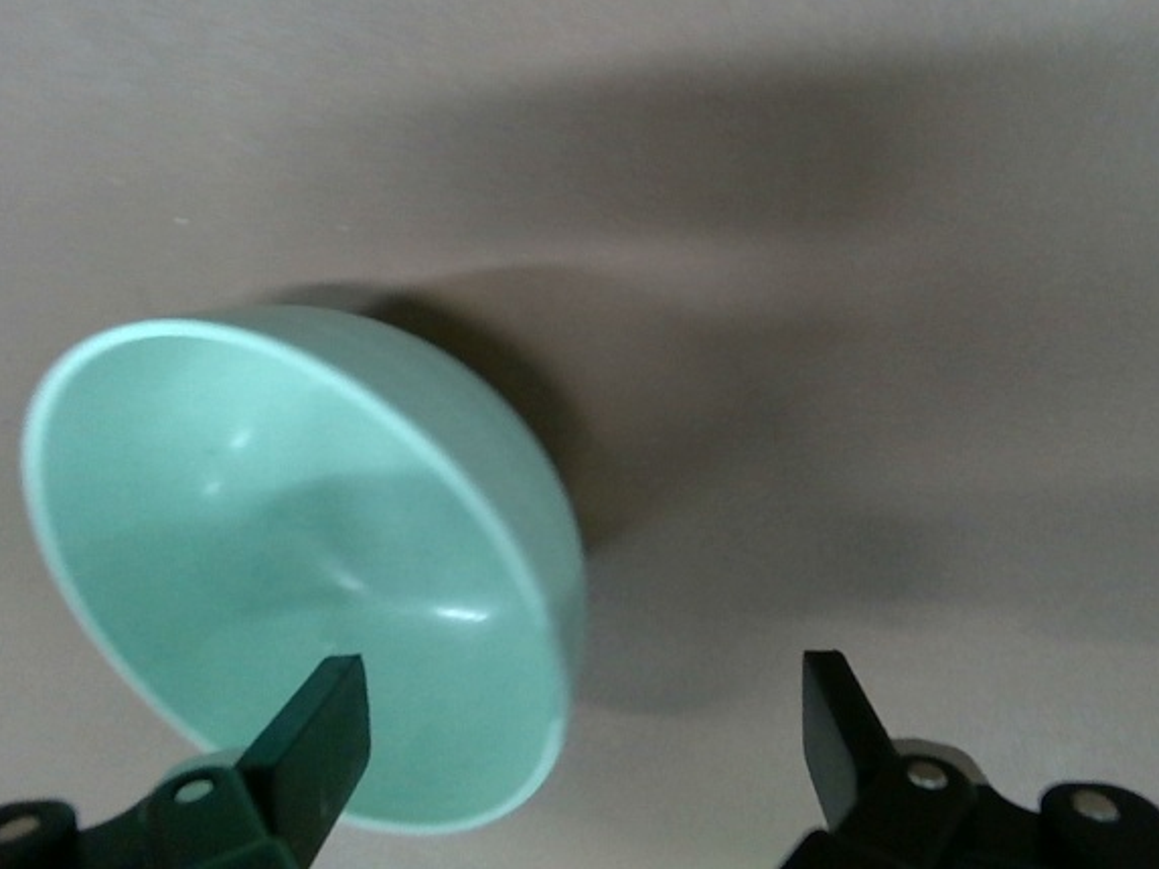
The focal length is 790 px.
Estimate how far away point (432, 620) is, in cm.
22.3
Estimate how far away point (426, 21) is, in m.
0.162
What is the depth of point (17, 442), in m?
0.269
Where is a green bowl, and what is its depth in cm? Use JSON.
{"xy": [270, 489], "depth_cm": 22.0}
